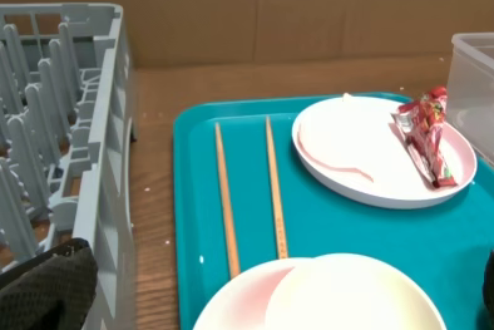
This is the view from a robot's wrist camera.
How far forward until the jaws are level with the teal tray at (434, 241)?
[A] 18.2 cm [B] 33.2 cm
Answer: A
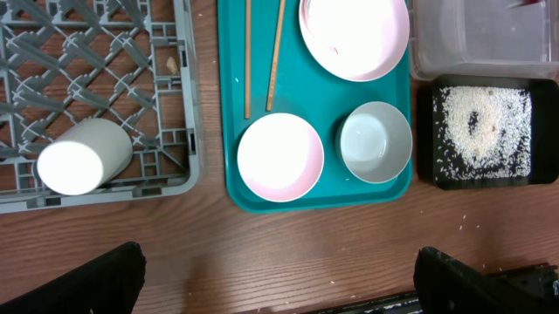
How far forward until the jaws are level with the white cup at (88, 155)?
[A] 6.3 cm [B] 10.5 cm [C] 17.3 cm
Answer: C
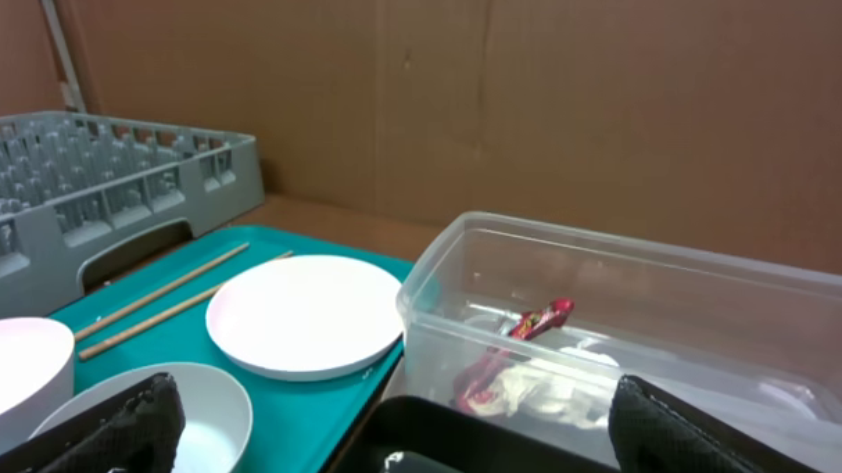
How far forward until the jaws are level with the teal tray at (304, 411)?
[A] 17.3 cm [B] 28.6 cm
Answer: A
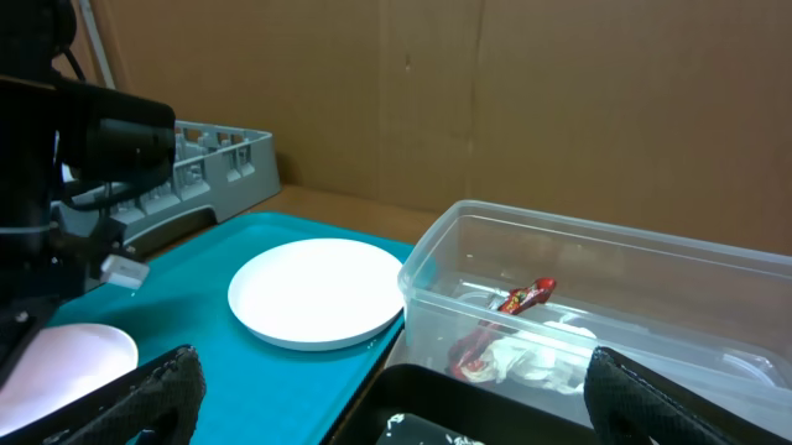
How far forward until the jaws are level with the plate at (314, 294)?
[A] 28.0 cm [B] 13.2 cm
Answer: A
